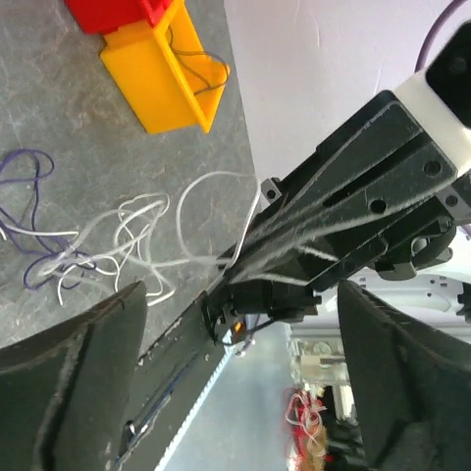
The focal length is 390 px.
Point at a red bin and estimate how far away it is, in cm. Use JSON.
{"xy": [100, 17], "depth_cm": 35.2}
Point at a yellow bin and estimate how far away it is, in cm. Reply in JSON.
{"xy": [166, 93], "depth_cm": 40.3}
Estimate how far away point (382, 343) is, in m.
0.097
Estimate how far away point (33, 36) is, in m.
0.314
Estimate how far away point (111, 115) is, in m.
0.398
